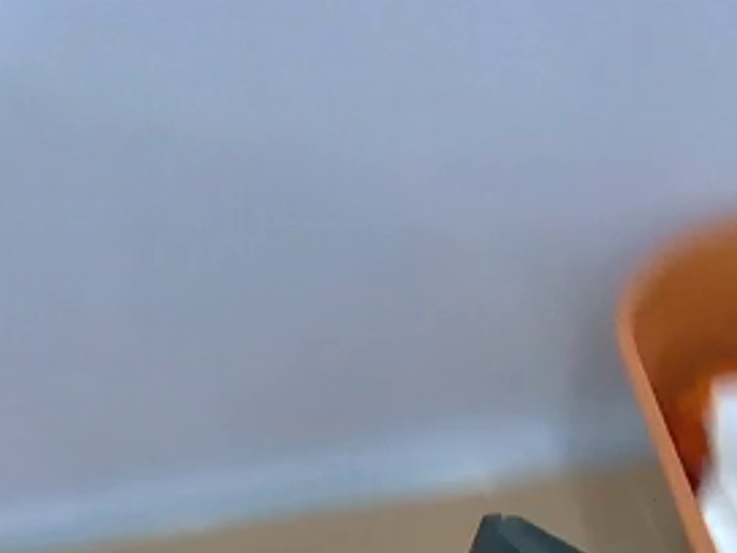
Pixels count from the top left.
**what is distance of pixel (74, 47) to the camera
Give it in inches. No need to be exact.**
Maybe 22 inches.

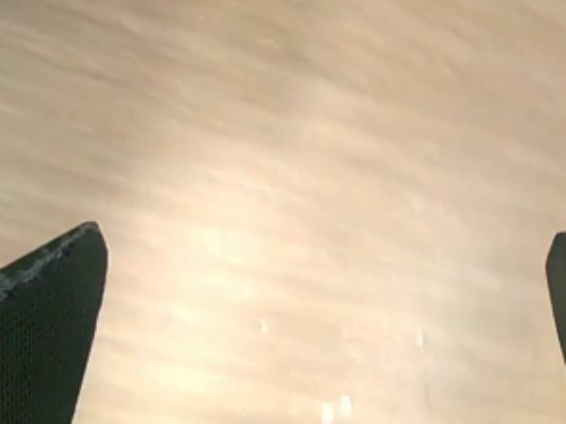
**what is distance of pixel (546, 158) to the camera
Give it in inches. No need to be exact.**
Maybe 15 inches.

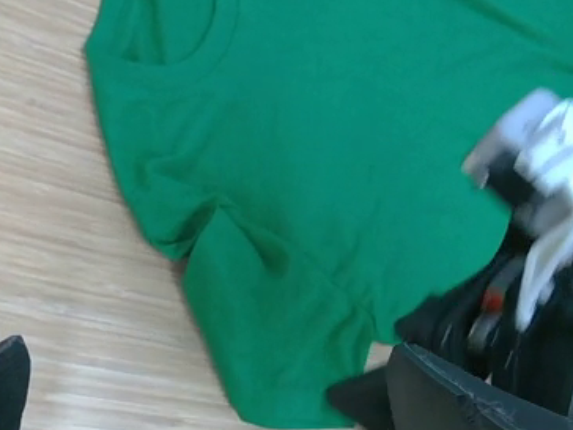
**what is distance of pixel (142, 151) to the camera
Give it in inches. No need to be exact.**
Maybe 16 inches.

